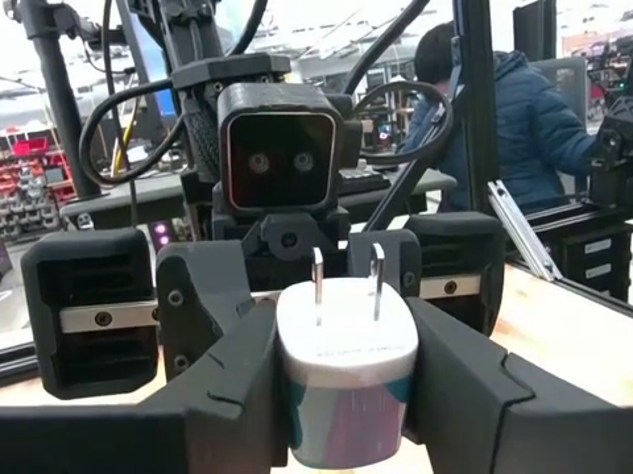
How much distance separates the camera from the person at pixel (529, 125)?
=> about 118.6 cm
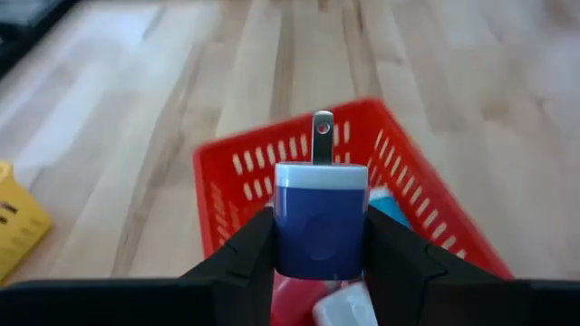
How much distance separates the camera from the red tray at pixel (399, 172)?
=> about 16.0 cm
